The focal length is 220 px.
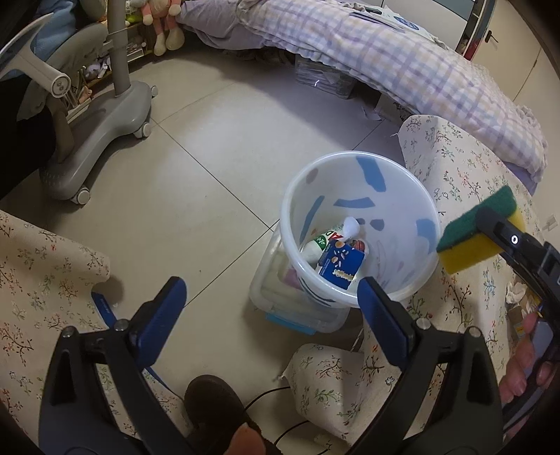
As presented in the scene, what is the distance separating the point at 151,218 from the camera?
1.674ft

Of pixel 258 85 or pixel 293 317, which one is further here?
pixel 258 85

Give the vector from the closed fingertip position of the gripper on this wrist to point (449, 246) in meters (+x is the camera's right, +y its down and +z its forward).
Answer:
(0.147, -0.014, 0.001)

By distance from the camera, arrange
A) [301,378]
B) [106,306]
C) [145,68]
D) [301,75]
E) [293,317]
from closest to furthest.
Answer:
[301,378] < [293,317] < [106,306] < [301,75] < [145,68]

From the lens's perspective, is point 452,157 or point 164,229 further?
point 164,229

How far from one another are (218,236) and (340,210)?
29.6cm

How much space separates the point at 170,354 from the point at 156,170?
50.8cm

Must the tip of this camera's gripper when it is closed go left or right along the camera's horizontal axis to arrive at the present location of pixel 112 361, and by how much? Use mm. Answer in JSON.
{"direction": "left", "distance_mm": 51}

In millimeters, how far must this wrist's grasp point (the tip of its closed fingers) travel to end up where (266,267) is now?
235

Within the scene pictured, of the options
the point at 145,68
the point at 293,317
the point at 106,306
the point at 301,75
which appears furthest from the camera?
the point at 145,68

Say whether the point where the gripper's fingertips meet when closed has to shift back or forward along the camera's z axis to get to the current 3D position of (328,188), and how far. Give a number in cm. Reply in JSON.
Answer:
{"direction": "forward", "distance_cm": 16.0}

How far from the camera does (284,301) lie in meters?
0.34

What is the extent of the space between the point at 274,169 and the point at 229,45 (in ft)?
2.31

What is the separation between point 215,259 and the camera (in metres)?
0.48

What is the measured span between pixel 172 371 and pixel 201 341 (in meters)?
0.11

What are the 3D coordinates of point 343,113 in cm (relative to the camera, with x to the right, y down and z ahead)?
(28.6, -42.7, 75.0)

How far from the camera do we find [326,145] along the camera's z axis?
2.174 feet

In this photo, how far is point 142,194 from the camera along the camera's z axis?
0.54 m

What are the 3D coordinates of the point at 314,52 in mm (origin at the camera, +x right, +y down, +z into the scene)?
(134, -533, 517)

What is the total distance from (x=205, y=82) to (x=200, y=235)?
29.01 inches

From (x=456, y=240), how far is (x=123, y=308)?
24.32 inches

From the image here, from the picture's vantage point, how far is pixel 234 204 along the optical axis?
54.6cm

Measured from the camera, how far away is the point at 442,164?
0.25m

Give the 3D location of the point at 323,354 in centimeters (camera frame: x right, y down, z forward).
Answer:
(7.9, 20.2, 27.5)

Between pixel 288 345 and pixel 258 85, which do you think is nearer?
pixel 288 345

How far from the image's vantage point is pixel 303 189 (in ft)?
0.82

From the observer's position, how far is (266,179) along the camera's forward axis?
1.922ft
